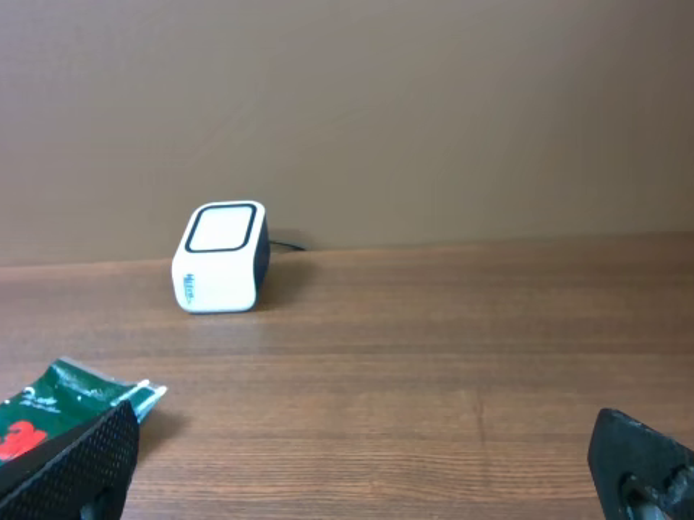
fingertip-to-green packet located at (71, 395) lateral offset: left: 0.236 meters
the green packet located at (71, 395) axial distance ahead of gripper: 0.219 meters
